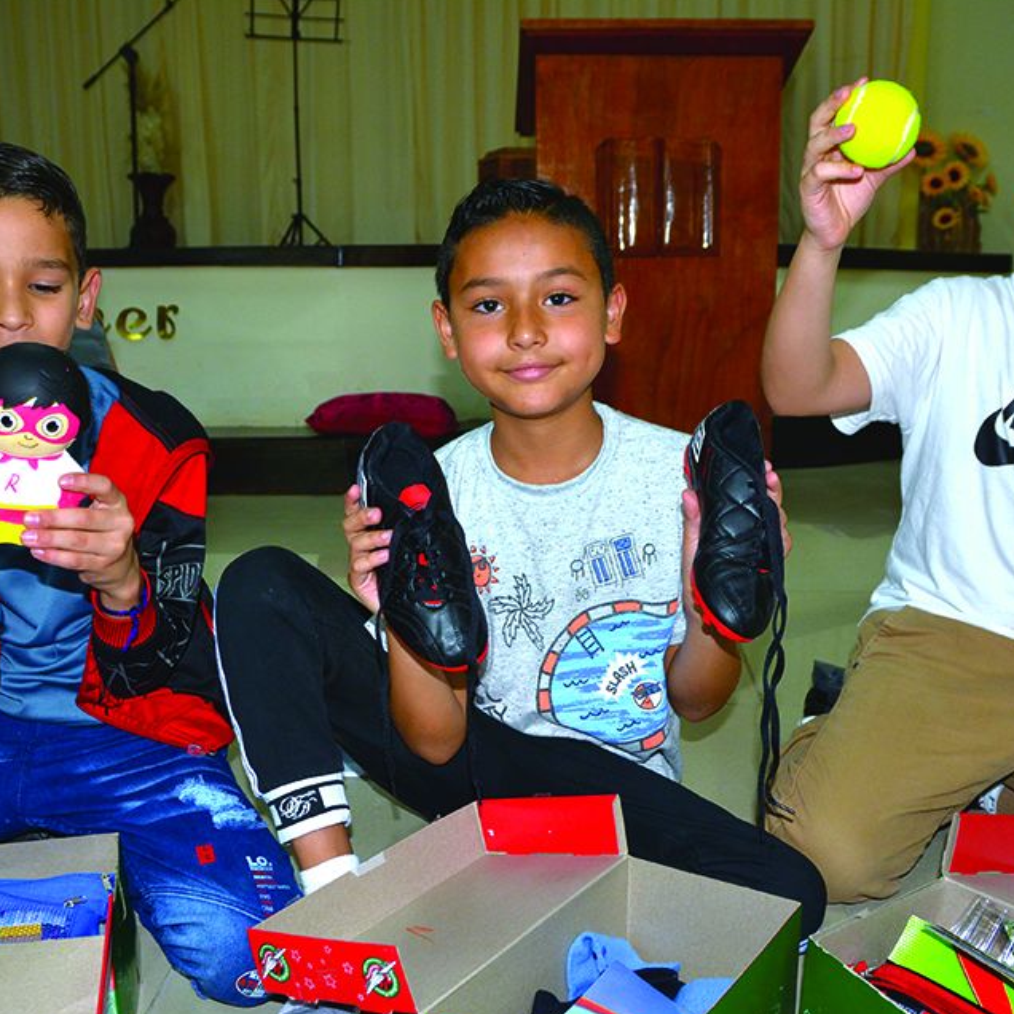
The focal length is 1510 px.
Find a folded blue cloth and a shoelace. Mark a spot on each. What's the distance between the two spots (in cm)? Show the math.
Folded blue cloth: pixel (627, 954), depth ≈ 113.2 cm
Shoelace: pixel (772, 684), depth ≈ 117.3 cm
Offset in the image plane ≈ 22.8 cm
Depth offset = 117.3 − 113.2 = 4.1 cm
Straight-line distance = √(offset in the image plane² + depth offset²) = √(22.8² + 4.1²) = 23.2 cm
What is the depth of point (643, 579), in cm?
125.9
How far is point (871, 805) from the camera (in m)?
1.317
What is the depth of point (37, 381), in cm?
109.5
